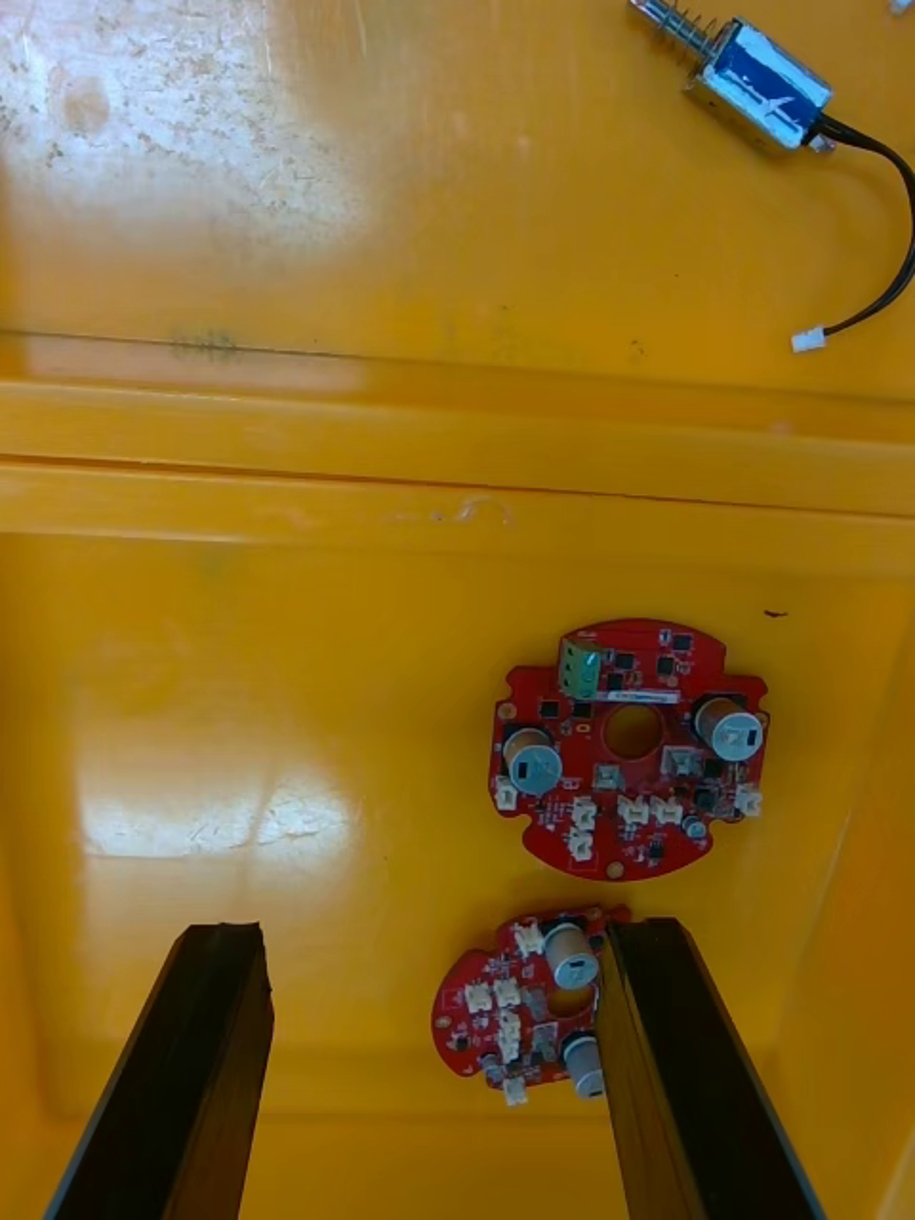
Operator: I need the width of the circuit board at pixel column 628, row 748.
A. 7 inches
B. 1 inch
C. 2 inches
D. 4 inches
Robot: D
